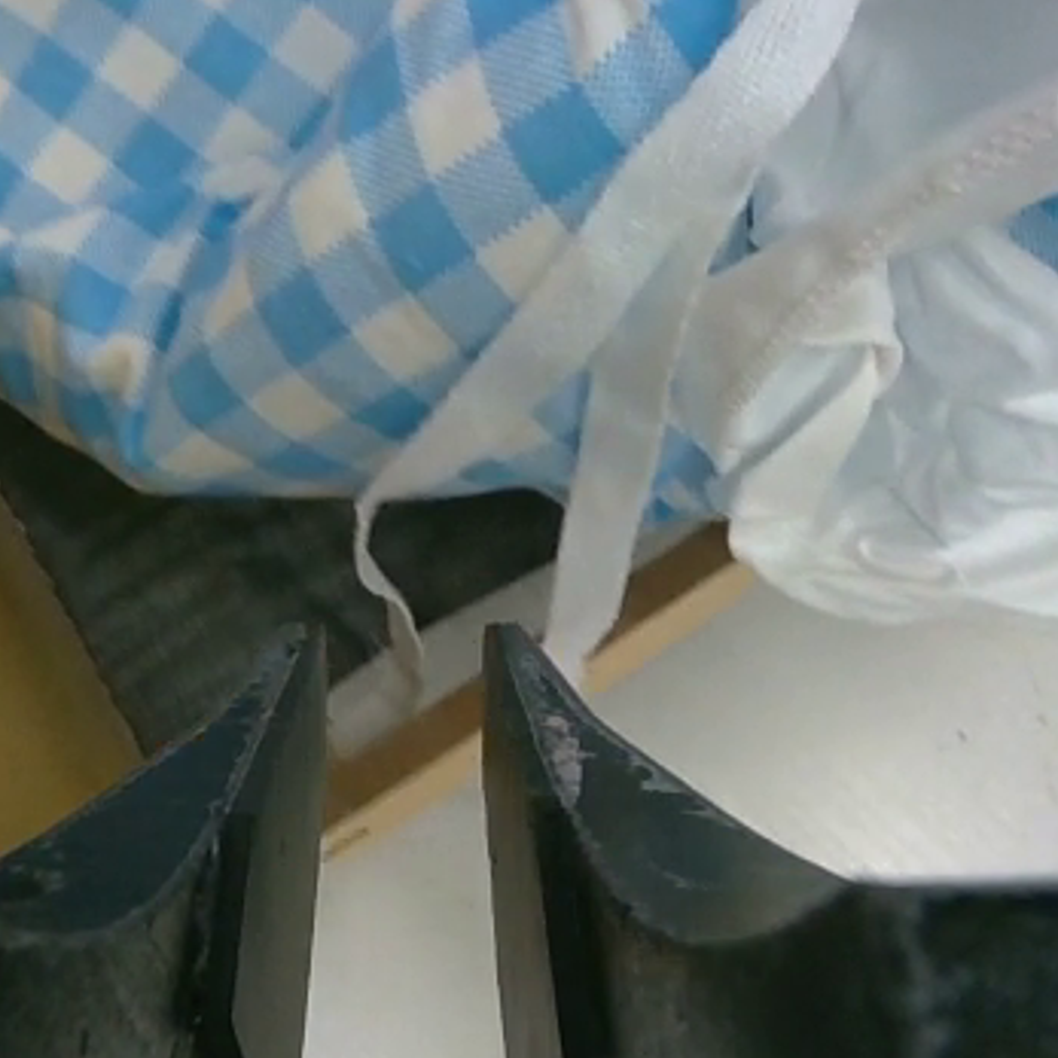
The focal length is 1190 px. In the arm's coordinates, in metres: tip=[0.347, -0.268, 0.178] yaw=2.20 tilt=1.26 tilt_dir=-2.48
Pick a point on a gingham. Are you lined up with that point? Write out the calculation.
Gingham: at (205, 92)
Going straight down, the gripper lands at: (437, 739)
Error right in the image ≈ -0.033 m
Error up in the image ≈ 0.096 m
Image right, in the arm's axes = (cos(yaw), sin(yaw)) = (cos(2.20), sin(2.20)) = (-0.589, 0.808)
Image up, in the arm's axes = (-sin(yaw), cos(yaw)) = (-0.808, -0.589)
Move = error right × image right + error up × image up = -0.033 × (-0.589, 0.808) + 0.096 × (-0.808, -0.589) = (-0.058, -0.083) m
Target = tip + move = (0.347, -0.268) + (-0.058, -0.083) = (0.289, -0.351) m
Length of the move = √((-0.058)² + (-0.083)²) = 0.101 m
Lined up (within 0.02 m)? 0.101 ≥ 0.02, so no
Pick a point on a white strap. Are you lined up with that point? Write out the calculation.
White strap: at (614, 300)
Going straight down, the gripper lands at: (437, 739)
Error right in the image ≈ 0.028 m
Error up in the image ≈ 0.034 m
Image right, in the arm's axes = (cos(yaw), sin(yaw)) = (cos(2.20), sin(2.20)) = (-0.589, 0.808)
Image up, in the arm's axes = (-sin(yaw), cos(yaw)) = (-0.808, -0.589)
Move = error right × image right + error up × image up = 0.028 × (-0.589, 0.808) + 0.034 × (-0.808, -0.589) = (-0.044, 0.003) m
Target = tip + move = (0.347, -0.268) + (-0.044, 0.003) = (0.303, -0.265) m
Length of the move = √((-0.044)² + 0.003²) = 0.044 m
Lined up (within 0.02 m)? 0.044 ≥ 0.02, so no
